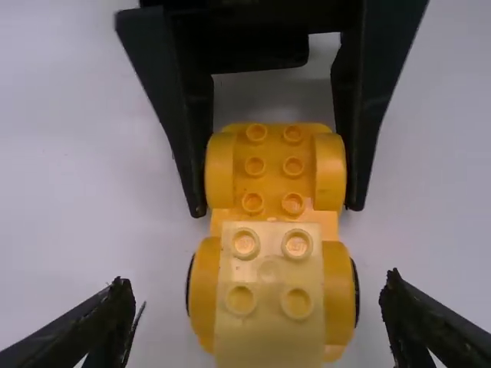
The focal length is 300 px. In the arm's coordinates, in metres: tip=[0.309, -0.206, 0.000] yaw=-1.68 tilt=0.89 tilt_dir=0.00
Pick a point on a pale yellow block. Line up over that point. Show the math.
Pale yellow block: pixel (271, 295)
Where the gripper would land: (253, 295)
Error right in the picture ≈ 0.005 m
Error up in the picture ≈ 0.000 m
Picture right, in the arm's axes = (cos(yaw), sin(yaw)) = (cos(-1.68), sin(-1.68)) = (-0.109, -0.994)
Picture up, in the arm's axes = (-sin(yaw), cos(yaw)) = (0.994, -0.109)
Move = error right × picture right + error up × picture up = 0.005 × (-0.109, -0.994) + 0.000 × (0.994, -0.109) = (-0.001, -0.005) m
Goal = tip + move = (0.309, -0.206) + (-0.001, -0.005) = (0.308, -0.211) m
Distance to move = √((-0.001)² + (-0.005)²) = 0.005 m
Lined up before moving (within 0.02 m)? 0.005 < 0.02, so yes
